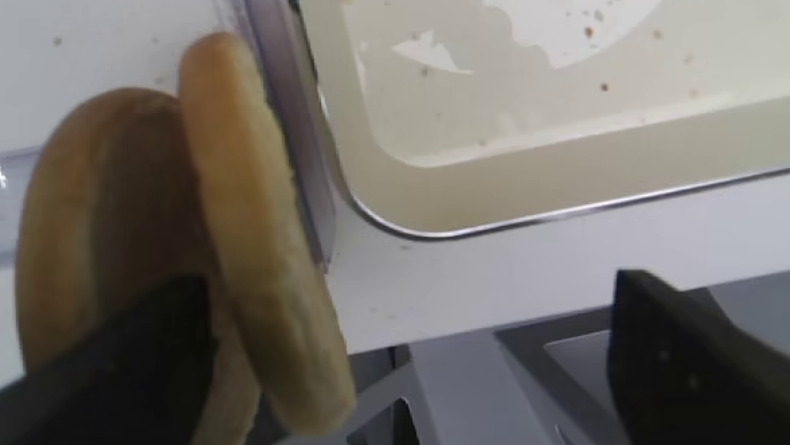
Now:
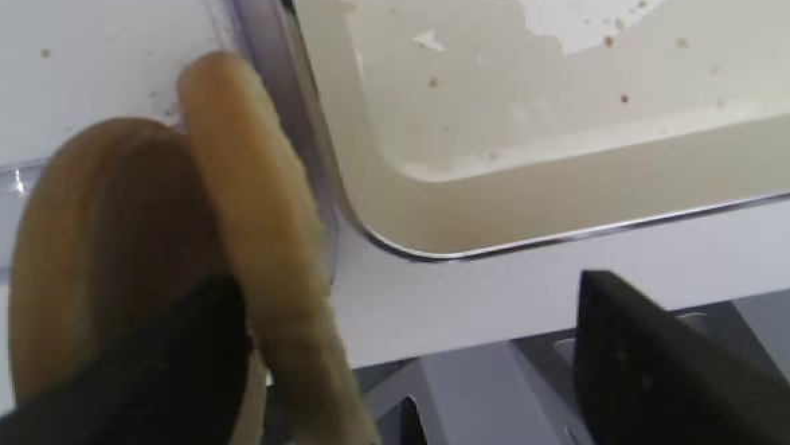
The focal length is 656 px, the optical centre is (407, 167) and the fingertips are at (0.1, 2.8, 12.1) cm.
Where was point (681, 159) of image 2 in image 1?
[658, 145]
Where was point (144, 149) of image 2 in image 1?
[157, 118]
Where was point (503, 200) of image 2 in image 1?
[491, 184]
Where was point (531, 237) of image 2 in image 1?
[517, 216]
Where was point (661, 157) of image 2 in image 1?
[639, 144]
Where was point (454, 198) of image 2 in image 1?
[446, 181]
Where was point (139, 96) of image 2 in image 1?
[146, 80]
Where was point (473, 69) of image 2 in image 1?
[461, 60]
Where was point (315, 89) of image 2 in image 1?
[313, 72]
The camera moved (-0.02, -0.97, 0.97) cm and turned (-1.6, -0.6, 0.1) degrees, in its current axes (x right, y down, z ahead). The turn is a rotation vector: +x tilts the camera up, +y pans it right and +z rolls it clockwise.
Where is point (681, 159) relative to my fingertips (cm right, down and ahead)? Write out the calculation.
In image 1: (658, 145)
Lens distortion: small
Corrected for the turn = (658, 145) rotated by (1.6, 0.6, -0.1) degrees = (666, 126)
Disparity in y = 126 − 159 = -33 px
Pixels from centre = 126 − 167 = -41 px
Depth = (focal length × move down − pixels from centre × move ahead) ÷ disparity = (656 × (-0.97) − (-41) × 0.97) ÷ (-33) = (-636.32 − (-39.77)) ÷ (-33) = -596.55 ÷ (-33) = 18.1 cm
Right of the camera = (x − centre x) × depth ÷ focal length = (681 − 407) × 18.1 ÷ 656 = 7.6 cm
Down from the camera = (y − centre y) × depth ÷ focal length = (159 − 167) × 18.1 ÷ 656 = -0.2 cm
From the fingertips = (right, down, depth) − fingertips = (7.6, -0.2, 18.1) − (0.1, 2.8, 12.1) = (7.5, -3.0, 6.0) cm
Between the fingers? no
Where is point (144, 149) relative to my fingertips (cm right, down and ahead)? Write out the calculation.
In image 1: (157, 118)
Lens distortion: small
Corrected for the turn = (157, 118) rotated by (1.6, 0.6, -0.1) degrees = (164, 100)
Disparity in y = 100 − 149 = -49 px
Pixels from centre = 100 − 167 = -67 px
Depth = (focal length × move down − pixels from centre × move ahead) ÷ disparity = (656 × (-0.97) − (-67) × 0.97) ÷ (-49) = (-636.32 − (-64.99)) ÷ (-49) = -571.33 ÷ (-49) = 11.7 cm
Right of the camera = (x − centre x) × depth ÷ focal length = (144 − 407) × 11.7 ÷ 656 = -4.7 cm
Down from the camera = (y − centre y) × depth ÷ focal length = (149 − 167) × 11.7 ÷ 656 = -0.3 cm
From the fingertips = (right, down, depth) − fingertips = (-4.7, -0.3, 11.7) − (0.1, 2.8, 12.1) = (-4.8, -3.1, -0.4) cm
Between the fingers? no
